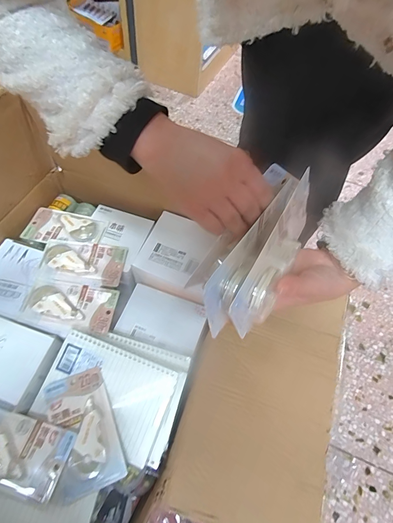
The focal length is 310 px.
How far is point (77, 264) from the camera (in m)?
0.599
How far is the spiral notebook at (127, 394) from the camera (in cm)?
50.4
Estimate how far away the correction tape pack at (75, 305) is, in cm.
56.8
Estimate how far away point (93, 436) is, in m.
0.451
